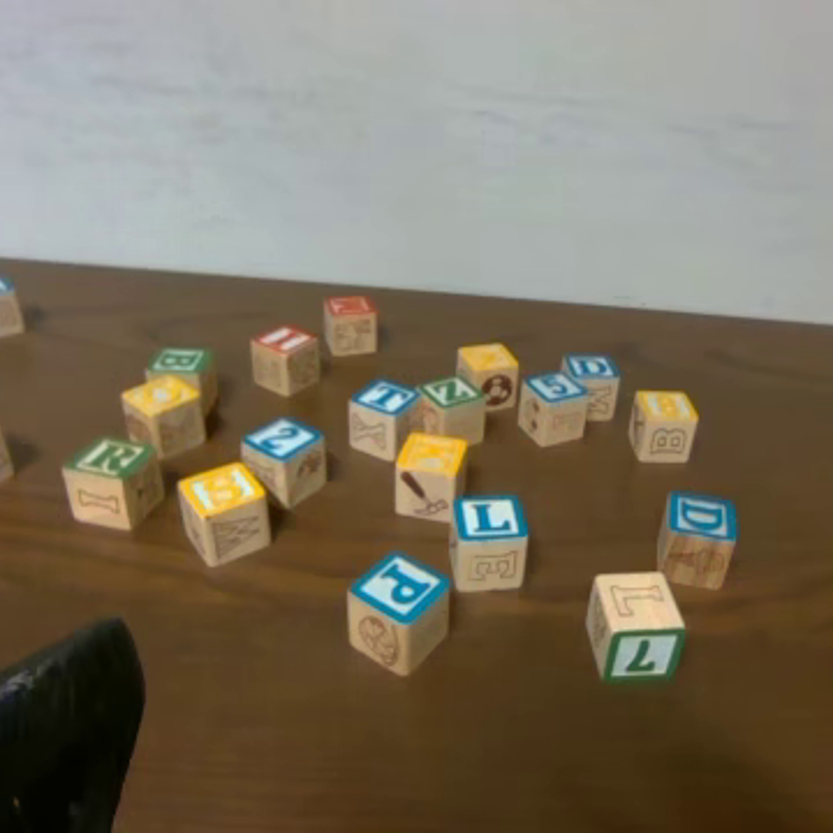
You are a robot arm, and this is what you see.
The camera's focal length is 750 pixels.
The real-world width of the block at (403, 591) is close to 44 millimetres.
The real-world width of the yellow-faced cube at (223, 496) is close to 37 millimetres.
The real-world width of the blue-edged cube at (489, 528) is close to 33 millimetres.
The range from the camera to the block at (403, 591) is 286 millimetres.
